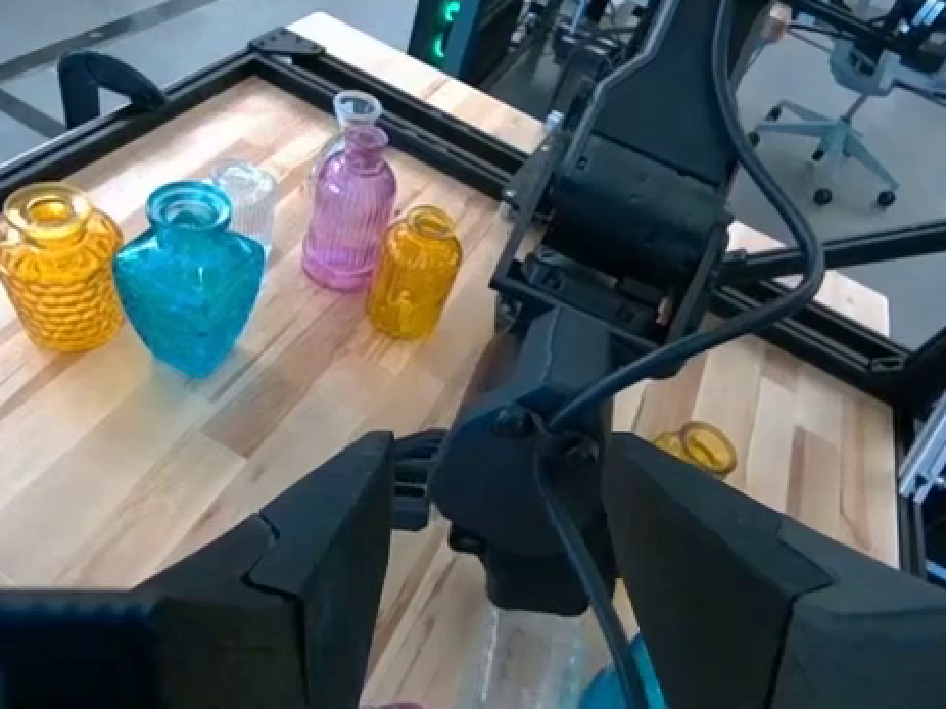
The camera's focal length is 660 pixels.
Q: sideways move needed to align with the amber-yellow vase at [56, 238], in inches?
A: 9.4 in to the left
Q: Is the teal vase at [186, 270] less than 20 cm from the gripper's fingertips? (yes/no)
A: No
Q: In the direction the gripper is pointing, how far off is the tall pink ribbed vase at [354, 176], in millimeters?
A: Around 397 mm
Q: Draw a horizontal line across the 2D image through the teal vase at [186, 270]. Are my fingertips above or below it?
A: Below
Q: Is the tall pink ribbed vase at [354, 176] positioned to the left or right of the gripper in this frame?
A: Left
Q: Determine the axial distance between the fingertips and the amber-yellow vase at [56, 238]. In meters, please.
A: Around 0.283 m
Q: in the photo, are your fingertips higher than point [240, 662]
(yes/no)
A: Yes
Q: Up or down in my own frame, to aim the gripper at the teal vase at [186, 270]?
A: Down
